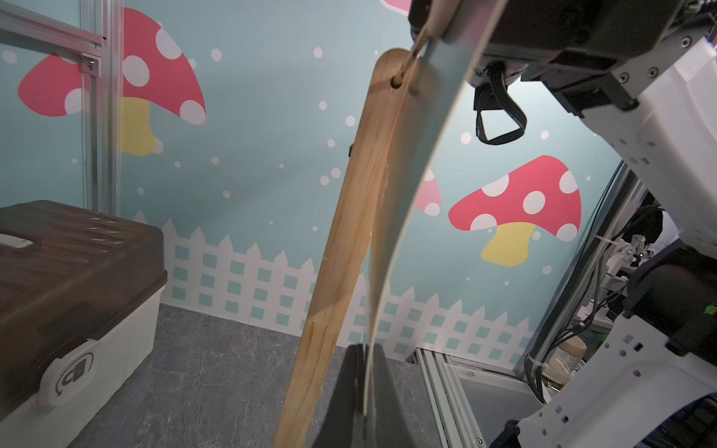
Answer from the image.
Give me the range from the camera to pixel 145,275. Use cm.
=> 34.7 centimetres
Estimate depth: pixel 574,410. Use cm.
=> 27.5 centimetres
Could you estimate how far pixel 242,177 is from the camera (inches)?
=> 19.7 inches
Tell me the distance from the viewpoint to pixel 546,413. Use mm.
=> 301 millimetres
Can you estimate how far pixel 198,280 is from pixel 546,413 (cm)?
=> 65.5 centimetres
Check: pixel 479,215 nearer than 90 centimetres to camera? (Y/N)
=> Y
